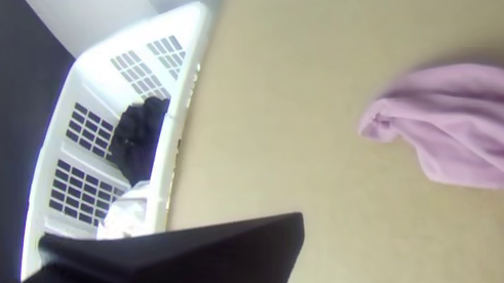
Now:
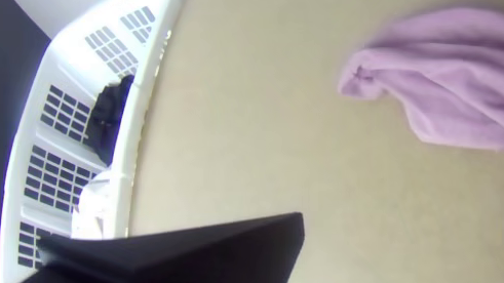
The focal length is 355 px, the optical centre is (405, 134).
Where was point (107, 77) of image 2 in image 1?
[131, 97]
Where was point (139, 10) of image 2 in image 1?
[165, 38]
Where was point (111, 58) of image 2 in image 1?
[135, 80]
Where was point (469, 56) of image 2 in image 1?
[473, 110]
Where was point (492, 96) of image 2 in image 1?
[491, 144]
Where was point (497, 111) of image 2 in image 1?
[495, 157]
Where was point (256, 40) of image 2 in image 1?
[282, 81]
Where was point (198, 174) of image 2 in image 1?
[231, 202]
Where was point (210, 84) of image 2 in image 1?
[241, 120]
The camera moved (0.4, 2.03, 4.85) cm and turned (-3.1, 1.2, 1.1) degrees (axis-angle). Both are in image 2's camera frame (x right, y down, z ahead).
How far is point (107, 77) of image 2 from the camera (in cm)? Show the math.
Same point in image 1: (131, 97)
Lens distortion: too large to triangulate
Depth by eye ≈ 54.1 cm
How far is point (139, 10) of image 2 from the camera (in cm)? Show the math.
Same point in image 1: (165, 38)
Lens distortion: too large to triangulate
Depth by eye ≈ 44.1 cm
